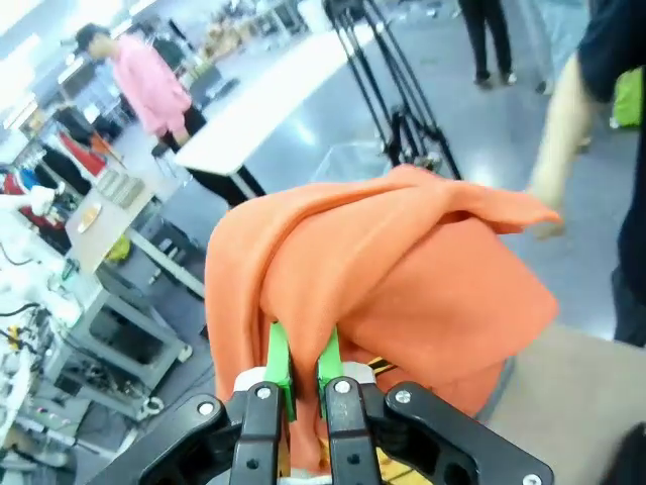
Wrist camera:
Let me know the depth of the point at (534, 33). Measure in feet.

5.5 feet.

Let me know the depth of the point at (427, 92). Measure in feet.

8.7 feet.

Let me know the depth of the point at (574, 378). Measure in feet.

1.4 feet.

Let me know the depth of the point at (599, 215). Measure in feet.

4.6 feet.

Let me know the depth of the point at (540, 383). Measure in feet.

1.5 feet.

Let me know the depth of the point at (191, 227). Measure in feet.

10.0 feet.

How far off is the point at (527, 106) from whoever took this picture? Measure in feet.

6.8 feet.

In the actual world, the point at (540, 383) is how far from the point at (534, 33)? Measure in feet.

7.2 feet.

